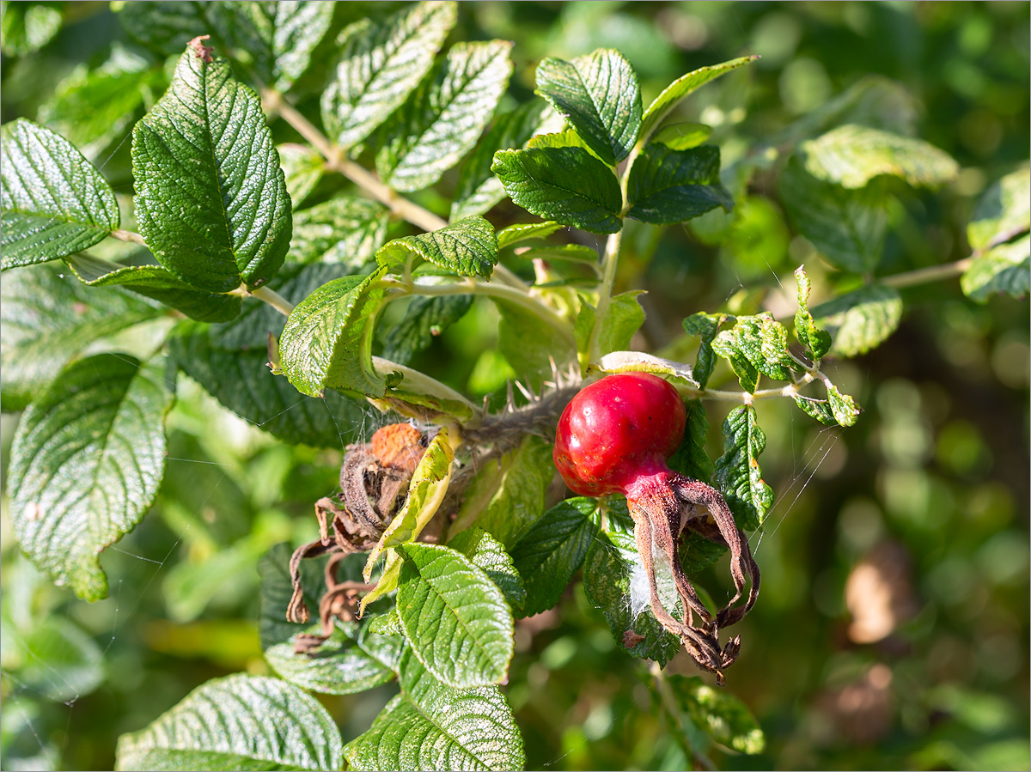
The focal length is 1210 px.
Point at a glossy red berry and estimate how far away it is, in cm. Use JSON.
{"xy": [618, 433], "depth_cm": 19.9}
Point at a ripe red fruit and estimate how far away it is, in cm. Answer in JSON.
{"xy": [655, 495], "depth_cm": 19.6}
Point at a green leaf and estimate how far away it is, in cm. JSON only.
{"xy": [210, 180], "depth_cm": 21.9}
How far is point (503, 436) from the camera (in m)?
0.227
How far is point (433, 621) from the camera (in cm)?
20.1
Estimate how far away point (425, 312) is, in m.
0.261
